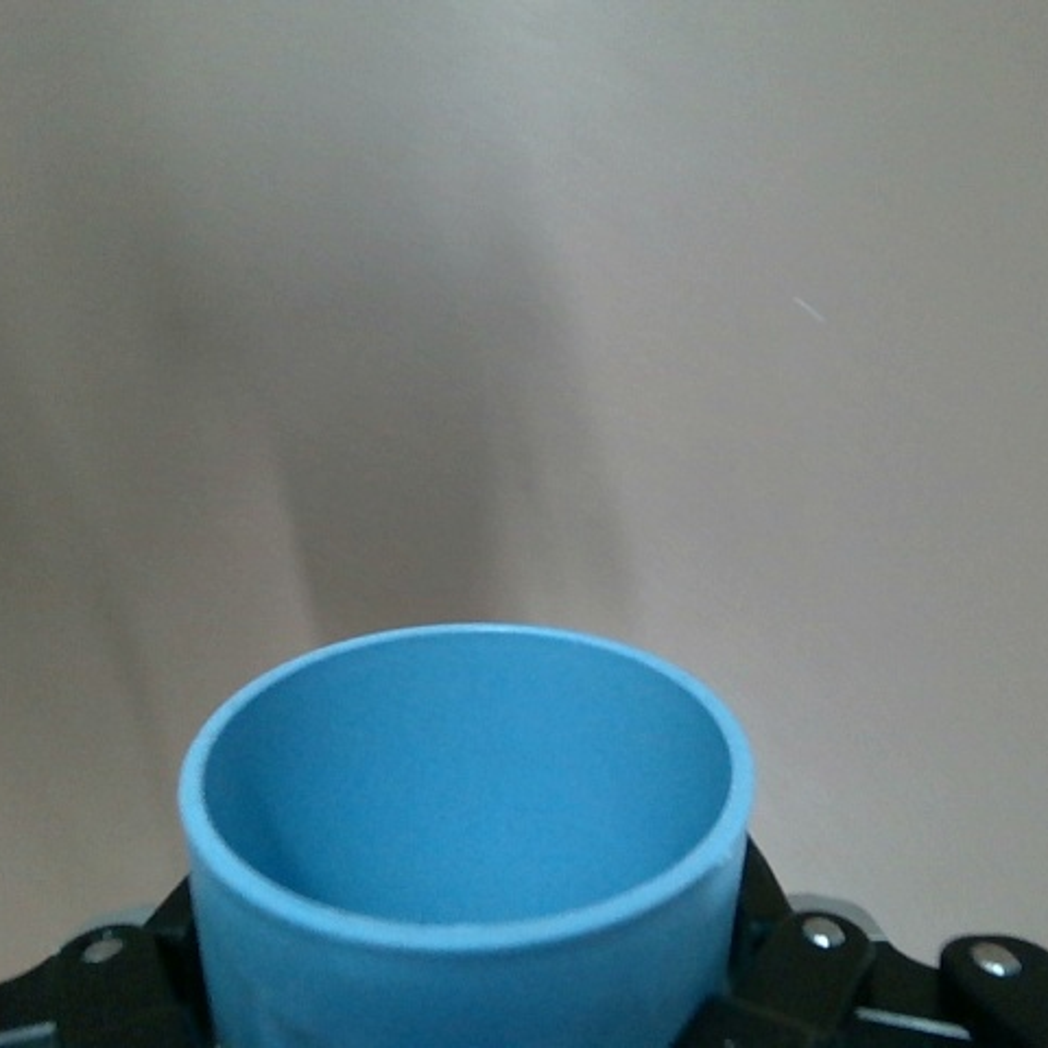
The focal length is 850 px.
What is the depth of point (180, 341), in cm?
29.7
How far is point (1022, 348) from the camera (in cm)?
29.2
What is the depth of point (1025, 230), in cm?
29.0
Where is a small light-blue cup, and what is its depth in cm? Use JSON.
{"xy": [468, 835], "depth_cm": 15.7}
